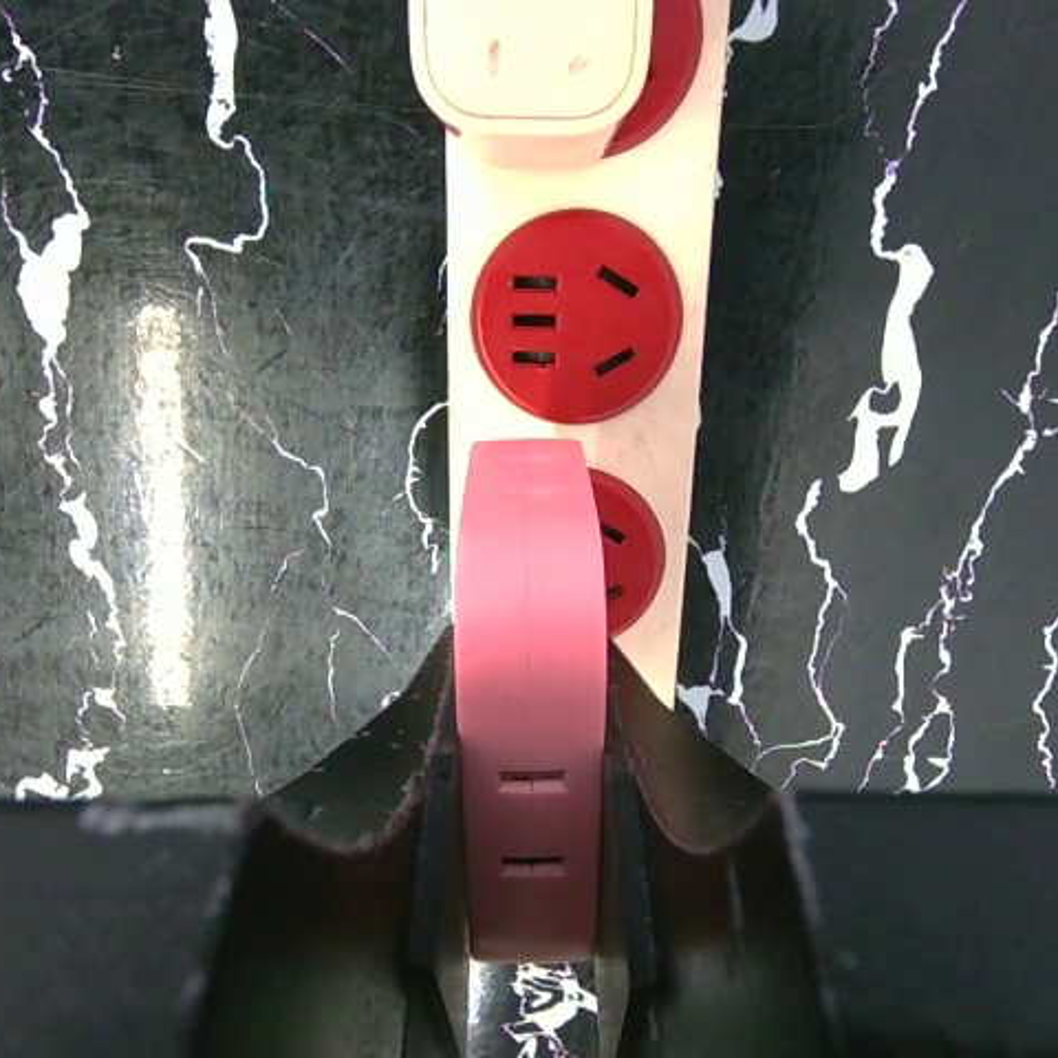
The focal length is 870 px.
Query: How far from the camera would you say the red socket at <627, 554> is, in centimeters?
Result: About 16.0 centimeters
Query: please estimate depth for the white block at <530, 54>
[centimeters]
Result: About 11.3 centimeters
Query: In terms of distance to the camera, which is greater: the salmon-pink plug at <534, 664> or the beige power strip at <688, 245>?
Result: The beige power strip
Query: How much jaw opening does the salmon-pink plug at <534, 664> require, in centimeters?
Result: About 1.7 centimeters
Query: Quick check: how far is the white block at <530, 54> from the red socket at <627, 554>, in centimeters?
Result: About 8.4 centimeters
